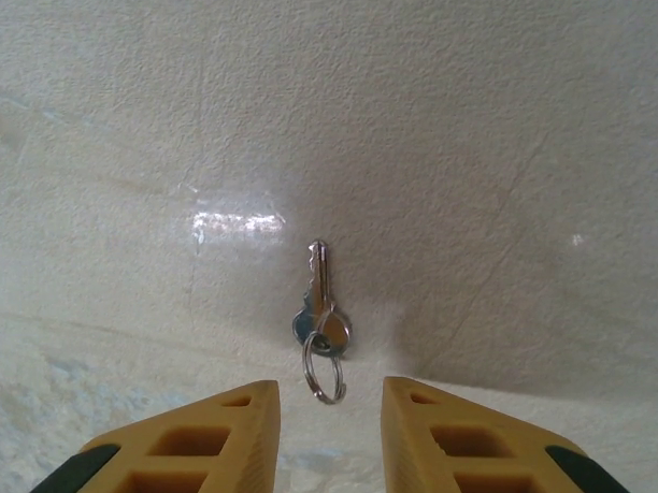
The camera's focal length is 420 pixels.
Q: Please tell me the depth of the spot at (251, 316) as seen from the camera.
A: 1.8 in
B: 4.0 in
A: B: 4.0 in
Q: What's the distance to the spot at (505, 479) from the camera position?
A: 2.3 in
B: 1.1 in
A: A: 2.3 in
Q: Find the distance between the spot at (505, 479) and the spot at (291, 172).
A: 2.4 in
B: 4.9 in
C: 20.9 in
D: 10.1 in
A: A: 2.4 in
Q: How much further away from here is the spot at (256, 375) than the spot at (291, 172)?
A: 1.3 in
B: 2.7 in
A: A: 1.3 in
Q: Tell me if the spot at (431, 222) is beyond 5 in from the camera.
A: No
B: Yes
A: A: No
